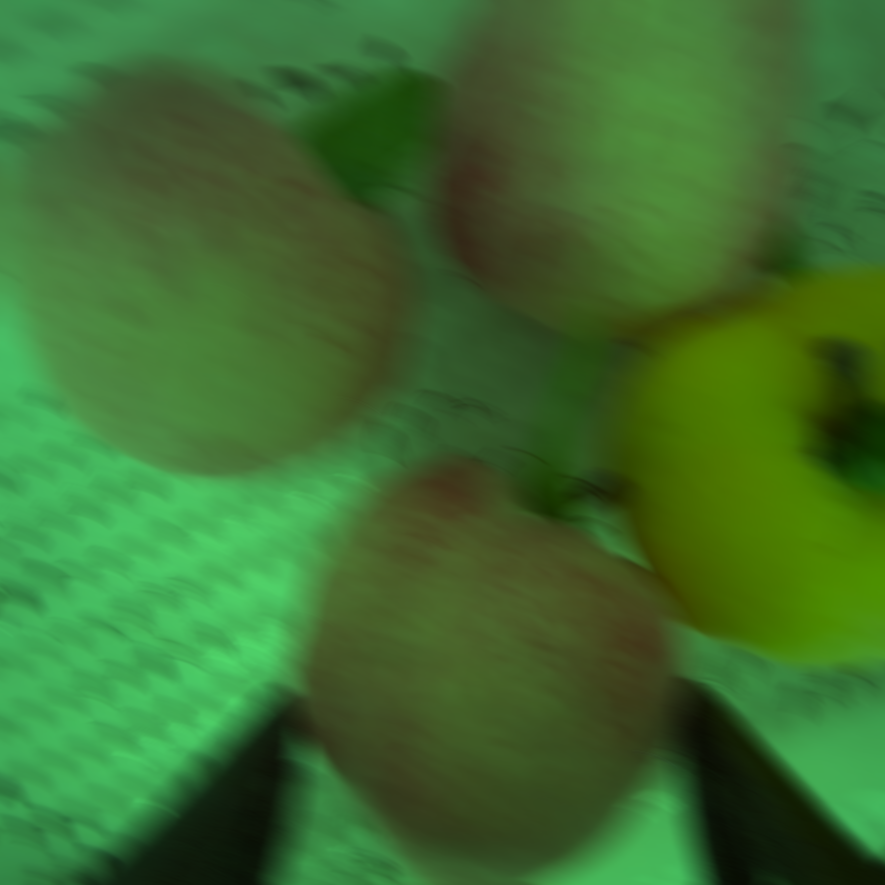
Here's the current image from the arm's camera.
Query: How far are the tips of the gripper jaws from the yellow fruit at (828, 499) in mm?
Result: 69 mm
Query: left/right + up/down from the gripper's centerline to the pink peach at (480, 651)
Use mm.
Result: left by 2 mm, then up by 28 mm
